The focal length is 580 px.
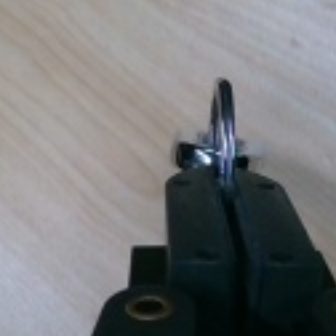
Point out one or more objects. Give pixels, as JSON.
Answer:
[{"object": "small metal key ring", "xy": [222, 131]}]

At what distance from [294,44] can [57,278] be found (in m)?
0.101

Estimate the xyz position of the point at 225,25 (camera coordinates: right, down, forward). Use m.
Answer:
(0.018, -0.045, 0.185)

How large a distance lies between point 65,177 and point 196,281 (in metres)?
0.109

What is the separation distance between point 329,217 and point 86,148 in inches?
3.04

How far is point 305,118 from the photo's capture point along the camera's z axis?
17.1cm

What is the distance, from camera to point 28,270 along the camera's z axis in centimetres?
17.8

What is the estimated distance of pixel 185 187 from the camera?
10.9cm

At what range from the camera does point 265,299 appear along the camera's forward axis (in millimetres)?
79

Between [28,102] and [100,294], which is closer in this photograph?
[100,294]

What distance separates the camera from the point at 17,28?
0.664 feet

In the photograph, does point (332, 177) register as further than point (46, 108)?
No

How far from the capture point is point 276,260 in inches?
3.18

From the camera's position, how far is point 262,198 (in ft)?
0.326

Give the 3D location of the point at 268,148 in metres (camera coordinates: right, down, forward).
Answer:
(0.029, -0.006, 0.171)

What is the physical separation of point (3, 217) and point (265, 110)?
0.089 meters

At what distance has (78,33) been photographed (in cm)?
19.6
